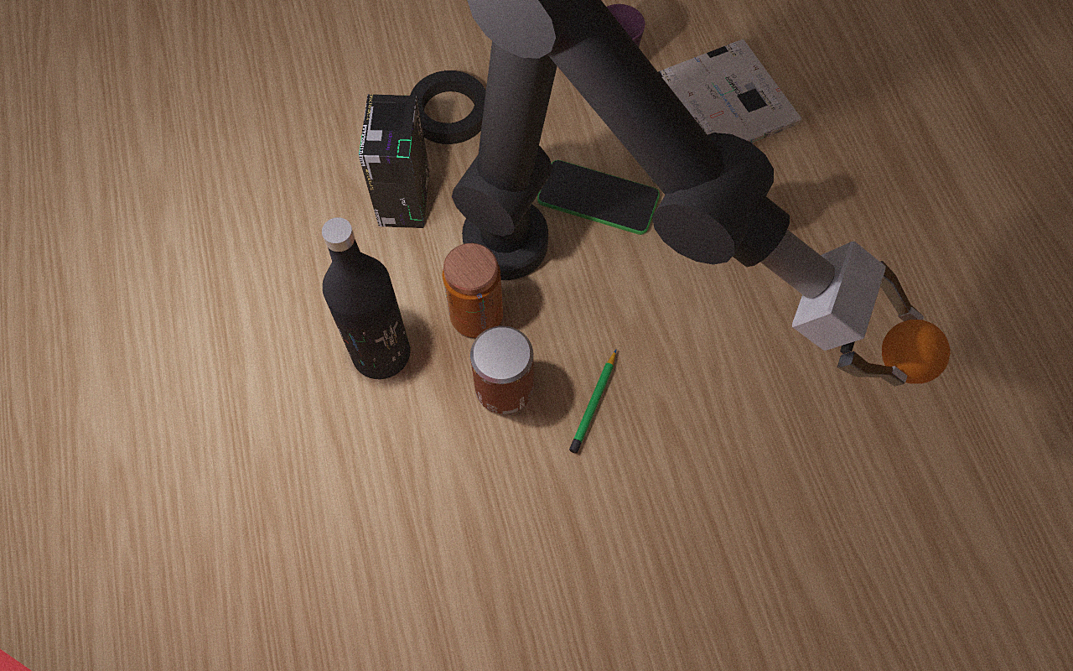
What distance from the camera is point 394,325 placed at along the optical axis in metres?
1.109

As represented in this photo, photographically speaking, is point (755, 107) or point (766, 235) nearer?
point (766, 235)

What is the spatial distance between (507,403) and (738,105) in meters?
0.578

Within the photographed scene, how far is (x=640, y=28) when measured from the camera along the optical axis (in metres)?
1.342

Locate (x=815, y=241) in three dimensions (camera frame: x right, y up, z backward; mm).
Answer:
(381, 128, -1292)

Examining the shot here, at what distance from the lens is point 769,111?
1.370 m

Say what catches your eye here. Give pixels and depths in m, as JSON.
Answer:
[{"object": "phone", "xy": [599, 197], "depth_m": 1.312}, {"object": "can", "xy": [502, 369], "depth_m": 1.092}]

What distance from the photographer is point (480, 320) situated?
3.875 feet

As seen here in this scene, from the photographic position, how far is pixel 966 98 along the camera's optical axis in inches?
54.94

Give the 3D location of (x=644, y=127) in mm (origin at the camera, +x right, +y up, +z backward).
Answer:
(99, 191, -864)

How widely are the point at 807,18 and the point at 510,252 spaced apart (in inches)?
24.88

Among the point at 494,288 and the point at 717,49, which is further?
the point at 717,49

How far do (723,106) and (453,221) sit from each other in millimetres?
430

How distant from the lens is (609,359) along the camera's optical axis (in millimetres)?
1209

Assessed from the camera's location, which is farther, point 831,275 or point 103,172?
point 103,172

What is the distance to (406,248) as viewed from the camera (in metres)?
1.286

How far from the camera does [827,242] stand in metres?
1.291

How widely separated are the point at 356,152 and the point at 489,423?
17.97 inches
